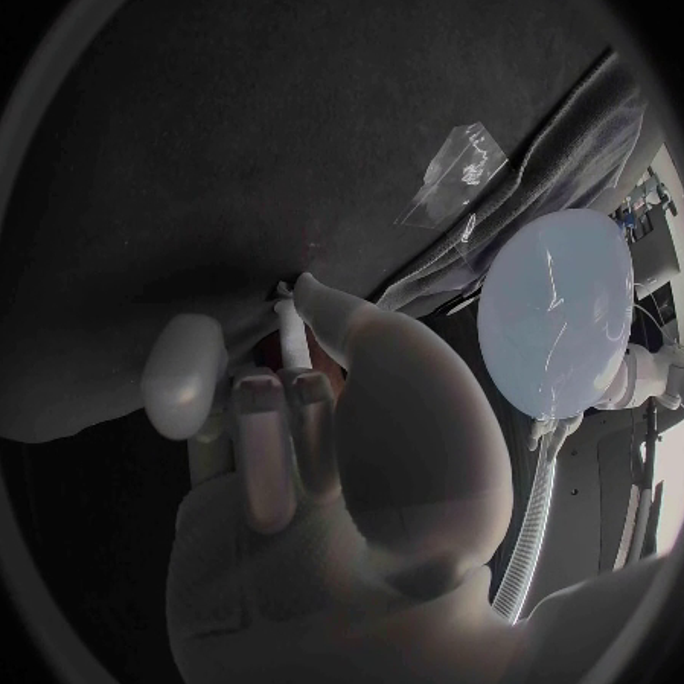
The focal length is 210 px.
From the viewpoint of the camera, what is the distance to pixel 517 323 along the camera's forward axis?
14.3 cm

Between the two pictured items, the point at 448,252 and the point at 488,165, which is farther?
the point at 448,252

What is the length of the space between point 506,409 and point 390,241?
5.682 feet

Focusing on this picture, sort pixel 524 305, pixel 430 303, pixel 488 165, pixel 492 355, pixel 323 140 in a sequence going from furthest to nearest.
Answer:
pixel 430 303 > pixel 492 355 > pixel 524 305 > pixel 488 165 > pixel 323 140

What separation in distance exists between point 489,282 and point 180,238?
0.25 metres

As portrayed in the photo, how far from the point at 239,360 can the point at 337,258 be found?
141mm

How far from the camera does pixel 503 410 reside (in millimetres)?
1210

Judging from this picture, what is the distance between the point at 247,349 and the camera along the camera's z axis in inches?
7.16

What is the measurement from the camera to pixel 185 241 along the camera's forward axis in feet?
0.21

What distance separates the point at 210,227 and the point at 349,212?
61mm

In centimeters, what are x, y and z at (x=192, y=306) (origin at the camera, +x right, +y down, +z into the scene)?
(-8.4, -1.6, 9.6)

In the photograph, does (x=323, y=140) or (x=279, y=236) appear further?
(x=279, y=236)

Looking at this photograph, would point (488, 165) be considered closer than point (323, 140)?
No

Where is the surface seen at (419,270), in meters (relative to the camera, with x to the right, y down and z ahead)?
(0.063, -0.047, 0.156)

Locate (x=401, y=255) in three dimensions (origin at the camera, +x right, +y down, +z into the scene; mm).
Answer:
(44, -52, 144)

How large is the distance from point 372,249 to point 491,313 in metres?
0.14

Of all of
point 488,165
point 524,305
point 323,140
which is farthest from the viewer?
point 524,305

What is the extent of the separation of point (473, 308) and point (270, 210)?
1.52 metres

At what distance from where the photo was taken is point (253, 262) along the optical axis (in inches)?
3.65

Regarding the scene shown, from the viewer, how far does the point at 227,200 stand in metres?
0.06

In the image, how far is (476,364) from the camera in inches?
43.73

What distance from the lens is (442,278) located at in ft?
0.58

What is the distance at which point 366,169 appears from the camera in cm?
7.1
